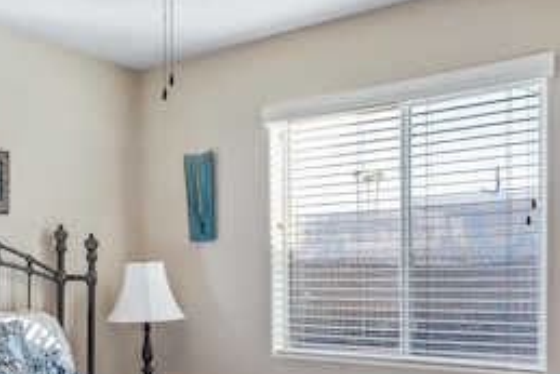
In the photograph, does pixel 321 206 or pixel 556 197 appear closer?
pixel 556 197

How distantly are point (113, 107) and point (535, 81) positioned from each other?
2.17 metres

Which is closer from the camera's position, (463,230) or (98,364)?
(463,230)

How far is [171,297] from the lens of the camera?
11.7 ft

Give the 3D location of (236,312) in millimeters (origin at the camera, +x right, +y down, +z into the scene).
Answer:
(-234, 663, 3651)

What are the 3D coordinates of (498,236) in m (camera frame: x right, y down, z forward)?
(0.88, 0.22, 3.04)

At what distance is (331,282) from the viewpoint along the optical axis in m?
3.42

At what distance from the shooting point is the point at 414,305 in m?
3.19

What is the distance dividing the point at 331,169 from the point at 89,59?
58.2 inches

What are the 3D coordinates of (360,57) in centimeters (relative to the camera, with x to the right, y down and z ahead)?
(35, -58, 343)

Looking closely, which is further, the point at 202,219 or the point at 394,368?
the point at 202,219

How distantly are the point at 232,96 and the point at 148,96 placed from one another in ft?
2.03

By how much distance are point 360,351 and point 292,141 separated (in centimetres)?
109

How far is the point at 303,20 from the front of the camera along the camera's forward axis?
3.49m

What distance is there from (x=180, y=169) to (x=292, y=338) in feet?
3.75

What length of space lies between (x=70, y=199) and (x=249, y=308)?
1.11 meters

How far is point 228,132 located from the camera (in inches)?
149

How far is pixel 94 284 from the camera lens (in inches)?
139

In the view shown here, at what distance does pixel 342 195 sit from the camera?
11.3 feet

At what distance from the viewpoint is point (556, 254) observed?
289cm

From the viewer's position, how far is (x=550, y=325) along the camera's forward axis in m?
2.86
